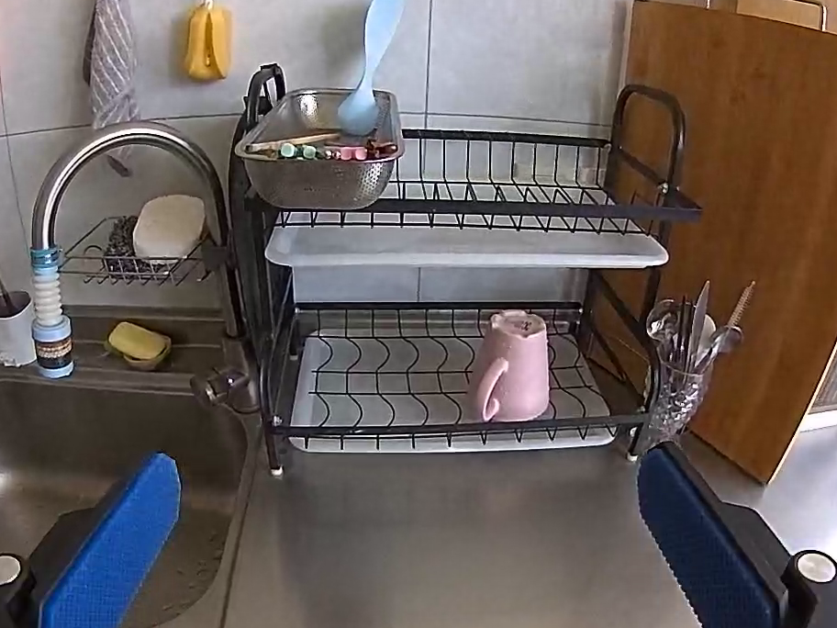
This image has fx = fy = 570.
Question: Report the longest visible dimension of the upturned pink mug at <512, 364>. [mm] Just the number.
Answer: 122

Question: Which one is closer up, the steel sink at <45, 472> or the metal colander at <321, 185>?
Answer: metal colander

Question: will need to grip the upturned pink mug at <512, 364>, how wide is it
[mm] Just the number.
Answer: 79

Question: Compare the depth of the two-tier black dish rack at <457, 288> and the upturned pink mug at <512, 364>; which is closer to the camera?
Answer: upturned pink mug

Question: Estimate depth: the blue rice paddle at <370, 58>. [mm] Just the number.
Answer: 575

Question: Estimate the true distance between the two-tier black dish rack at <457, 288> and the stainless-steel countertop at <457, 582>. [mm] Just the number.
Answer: 409

